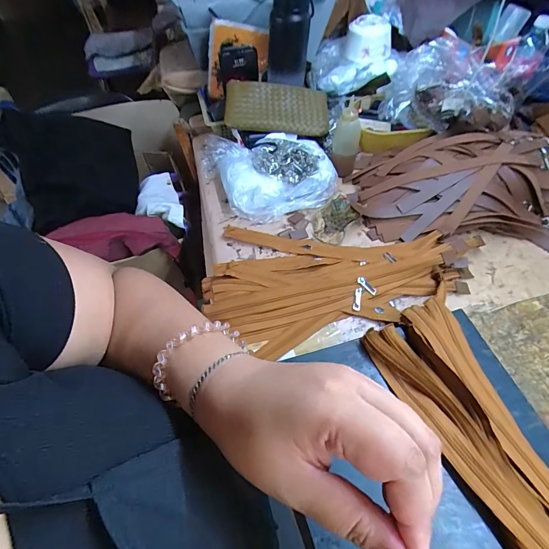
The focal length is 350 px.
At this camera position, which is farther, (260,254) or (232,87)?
(232,87)

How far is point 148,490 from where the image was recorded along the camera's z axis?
0.184 metres

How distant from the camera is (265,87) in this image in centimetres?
69.1

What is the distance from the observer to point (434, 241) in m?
0.561

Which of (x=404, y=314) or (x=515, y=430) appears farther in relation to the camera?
(x=404, y=314)

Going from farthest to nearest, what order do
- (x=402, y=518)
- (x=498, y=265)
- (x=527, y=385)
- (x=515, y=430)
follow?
(x=498, y=265) → (x=527, y=385) → (x=515, y=430) → (x=402, y=518)

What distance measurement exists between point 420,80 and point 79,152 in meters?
0.779

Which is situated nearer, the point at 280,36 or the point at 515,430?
the point at 515,430

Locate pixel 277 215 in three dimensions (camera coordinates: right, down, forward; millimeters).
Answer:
(5, -105, 625)

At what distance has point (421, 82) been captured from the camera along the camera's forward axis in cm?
67.5

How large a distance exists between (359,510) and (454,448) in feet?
0.898

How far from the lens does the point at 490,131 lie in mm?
635

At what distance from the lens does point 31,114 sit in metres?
0.831

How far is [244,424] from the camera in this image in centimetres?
18.1

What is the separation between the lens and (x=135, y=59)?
1237 mm

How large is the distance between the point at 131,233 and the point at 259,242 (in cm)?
28.4

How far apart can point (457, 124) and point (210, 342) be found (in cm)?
65.7

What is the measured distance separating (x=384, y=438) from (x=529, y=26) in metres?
0.939

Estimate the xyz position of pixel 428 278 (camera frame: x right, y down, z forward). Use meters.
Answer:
(0.239, 0.006, 0.542)

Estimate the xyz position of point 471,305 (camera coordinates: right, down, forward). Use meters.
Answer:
(0.293, 0.046, 0.520)

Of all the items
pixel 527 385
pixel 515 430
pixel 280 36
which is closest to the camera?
pixel 515 430

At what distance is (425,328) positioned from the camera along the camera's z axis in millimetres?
447

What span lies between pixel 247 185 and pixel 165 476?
1.649 ft
